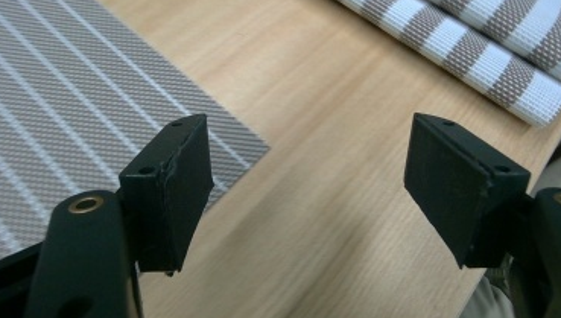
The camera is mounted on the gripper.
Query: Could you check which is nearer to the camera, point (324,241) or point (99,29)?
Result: Point (324,241)
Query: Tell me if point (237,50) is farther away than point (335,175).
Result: Yes
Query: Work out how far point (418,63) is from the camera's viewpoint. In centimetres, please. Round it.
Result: About 17 centimetres
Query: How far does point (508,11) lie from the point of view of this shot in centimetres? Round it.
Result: About 14 centimetres
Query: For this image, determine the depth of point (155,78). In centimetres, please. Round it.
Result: About 16 centimetres
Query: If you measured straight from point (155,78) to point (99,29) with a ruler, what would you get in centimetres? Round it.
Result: About 4 centimetres
